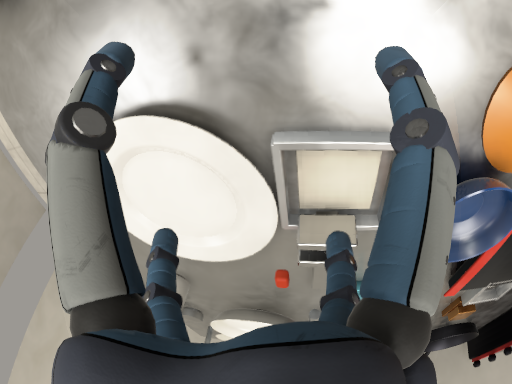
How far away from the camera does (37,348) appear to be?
1.124 m

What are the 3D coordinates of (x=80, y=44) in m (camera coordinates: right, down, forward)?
(-0.183, -0.154, 0.200)

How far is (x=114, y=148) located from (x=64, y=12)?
0.565 feet

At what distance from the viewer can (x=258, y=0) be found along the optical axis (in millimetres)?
164

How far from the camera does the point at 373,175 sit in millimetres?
266

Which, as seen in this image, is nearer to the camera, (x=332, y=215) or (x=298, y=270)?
(x=332, y=215)

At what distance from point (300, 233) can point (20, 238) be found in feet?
10.529

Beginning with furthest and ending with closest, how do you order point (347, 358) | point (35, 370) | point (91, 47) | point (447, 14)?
1. point (35, 370)
2. point (91, 47)
3. point (447, 14)
4. point (347, 358)

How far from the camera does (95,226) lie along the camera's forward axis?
0.151 feet

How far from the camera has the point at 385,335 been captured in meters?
0.039

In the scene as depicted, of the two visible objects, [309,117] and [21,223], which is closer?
[309,117]

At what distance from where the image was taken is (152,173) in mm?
316

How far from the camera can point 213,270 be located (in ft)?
1.638

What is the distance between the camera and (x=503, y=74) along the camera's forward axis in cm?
14.9

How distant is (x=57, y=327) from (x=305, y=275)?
1.817 m

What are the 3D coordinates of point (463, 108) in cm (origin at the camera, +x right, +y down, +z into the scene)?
(20.0, -8.1, 18.8)

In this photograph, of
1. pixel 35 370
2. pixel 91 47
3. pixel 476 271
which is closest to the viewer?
pixel 91 47

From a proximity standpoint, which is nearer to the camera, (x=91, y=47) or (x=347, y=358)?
(x=347, y=358)

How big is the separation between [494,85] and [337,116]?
6.65 inches

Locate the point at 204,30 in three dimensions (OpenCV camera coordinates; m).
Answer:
(-0.043, -0.135, 0.187)

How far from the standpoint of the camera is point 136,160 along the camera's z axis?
30.3 cm

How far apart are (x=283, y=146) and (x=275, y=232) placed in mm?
167

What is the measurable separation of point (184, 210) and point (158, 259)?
0.218 metres
